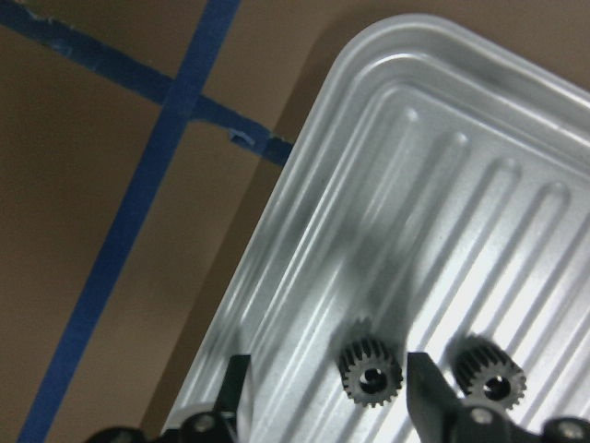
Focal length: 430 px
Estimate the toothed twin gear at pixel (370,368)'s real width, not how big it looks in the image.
Around 2.1 cm across.
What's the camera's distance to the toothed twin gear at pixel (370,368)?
It's about 15.1 cm away.
